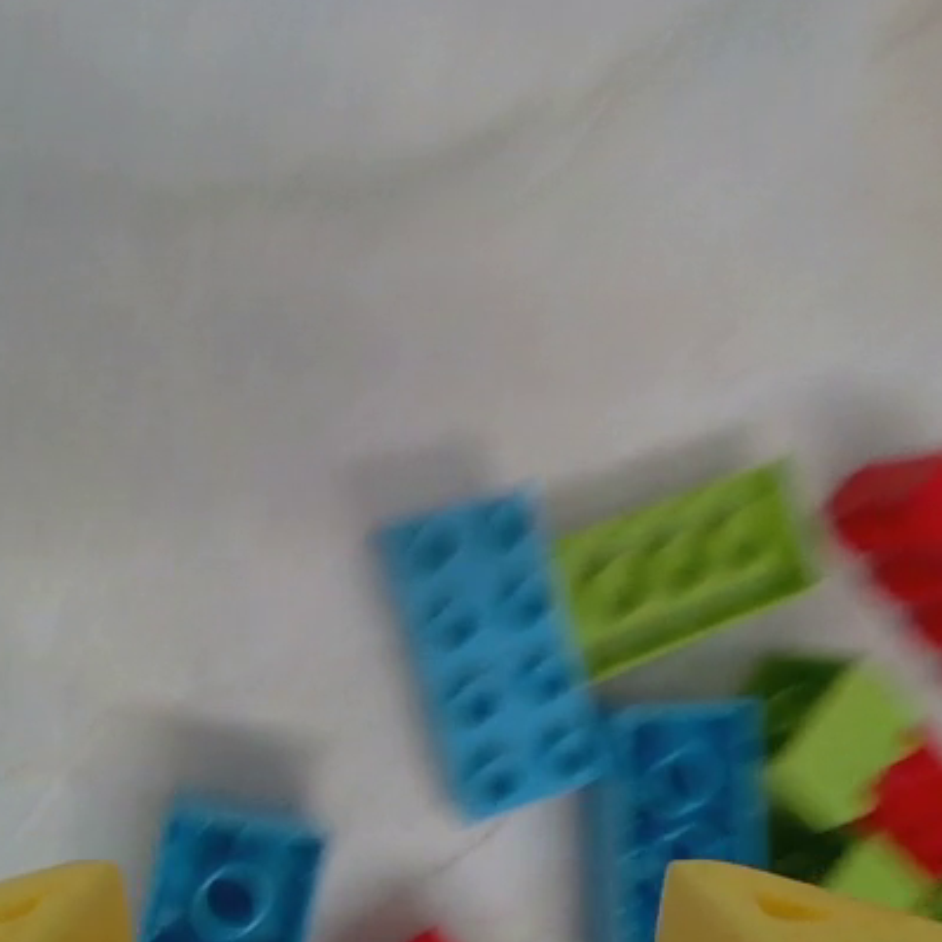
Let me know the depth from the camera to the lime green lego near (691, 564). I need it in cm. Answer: Roughly 20.6 cm.
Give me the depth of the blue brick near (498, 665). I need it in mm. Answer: 188 mm, roughly.
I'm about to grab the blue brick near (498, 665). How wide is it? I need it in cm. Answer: Somewhere near 3.3 cm.
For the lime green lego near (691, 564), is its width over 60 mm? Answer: No.
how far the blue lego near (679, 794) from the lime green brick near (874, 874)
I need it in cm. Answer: That's roughly 4.4 cm.
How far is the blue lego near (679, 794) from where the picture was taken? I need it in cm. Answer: The depth is 19.4 cm.
